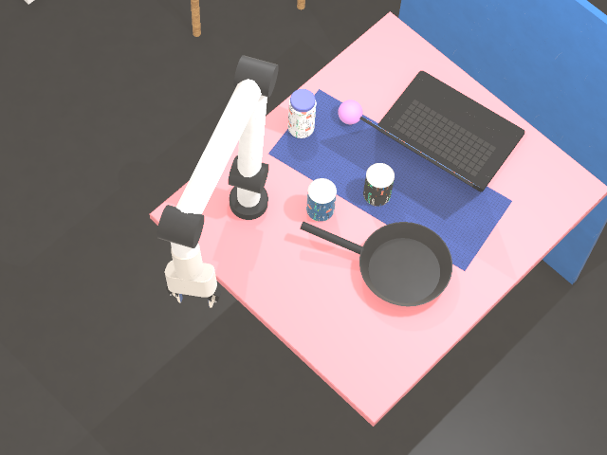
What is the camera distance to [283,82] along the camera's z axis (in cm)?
456.7

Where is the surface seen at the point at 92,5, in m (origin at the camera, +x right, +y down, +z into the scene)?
(-0.735, -0.774, 4.684)

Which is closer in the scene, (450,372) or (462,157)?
(462,157)

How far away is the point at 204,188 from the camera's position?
300.0 centimetres

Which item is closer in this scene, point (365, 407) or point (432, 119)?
point (365, 407)

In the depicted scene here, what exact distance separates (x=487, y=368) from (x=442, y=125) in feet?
2.84

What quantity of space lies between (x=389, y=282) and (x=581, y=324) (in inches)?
39.29

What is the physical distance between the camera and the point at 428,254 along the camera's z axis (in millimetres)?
3503

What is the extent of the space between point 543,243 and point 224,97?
142.7 cm

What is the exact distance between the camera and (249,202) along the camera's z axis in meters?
3.49

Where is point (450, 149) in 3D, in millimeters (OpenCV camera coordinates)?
(396, -212, 3637)

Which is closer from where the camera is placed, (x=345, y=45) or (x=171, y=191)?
(x=171, y=191)

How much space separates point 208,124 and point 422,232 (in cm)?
121.8

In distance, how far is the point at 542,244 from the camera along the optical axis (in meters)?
3.53

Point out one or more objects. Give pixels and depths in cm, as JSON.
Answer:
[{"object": "jar", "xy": [302, 113], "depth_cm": 353.5}, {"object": "can", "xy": [321, 199], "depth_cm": 344.6}]

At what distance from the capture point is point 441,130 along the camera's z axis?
366.4cm

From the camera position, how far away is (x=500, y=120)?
3.68 metres

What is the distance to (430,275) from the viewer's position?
3476 mm
